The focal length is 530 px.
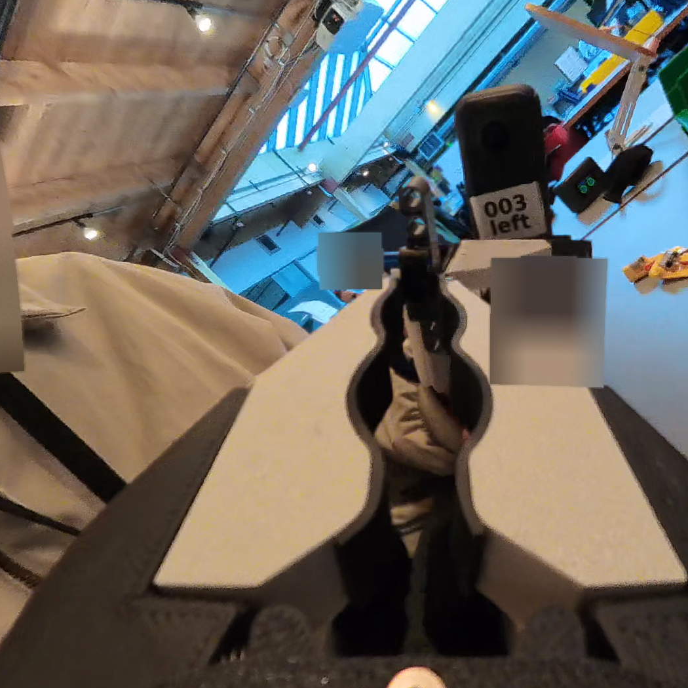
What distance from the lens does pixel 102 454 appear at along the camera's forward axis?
341 mm

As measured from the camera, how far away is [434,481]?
1.274 ft

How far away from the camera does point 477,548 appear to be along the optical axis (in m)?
0.069

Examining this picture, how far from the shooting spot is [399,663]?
0.052 m

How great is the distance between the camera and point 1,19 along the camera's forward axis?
9.329 ft

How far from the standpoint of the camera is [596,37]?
2.602ft

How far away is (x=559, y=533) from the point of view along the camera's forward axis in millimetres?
66

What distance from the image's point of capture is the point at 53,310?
374 mm

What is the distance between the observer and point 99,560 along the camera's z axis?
73 mm
